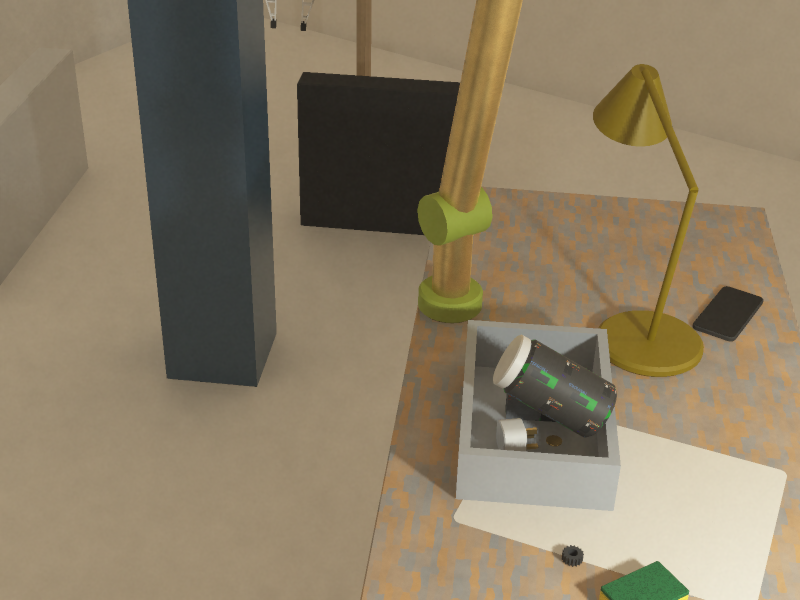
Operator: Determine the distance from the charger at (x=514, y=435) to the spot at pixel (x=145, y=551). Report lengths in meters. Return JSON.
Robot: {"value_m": 1.36}
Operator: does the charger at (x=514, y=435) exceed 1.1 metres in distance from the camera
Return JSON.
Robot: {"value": true}
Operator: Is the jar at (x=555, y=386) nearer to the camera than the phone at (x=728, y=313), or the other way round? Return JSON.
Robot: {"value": "jar"}
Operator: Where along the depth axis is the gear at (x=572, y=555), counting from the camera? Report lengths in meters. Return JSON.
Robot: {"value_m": 1.45}
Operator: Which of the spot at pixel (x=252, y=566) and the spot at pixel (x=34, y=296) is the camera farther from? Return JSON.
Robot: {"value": "spot at pixel (x=34, y=296)"}
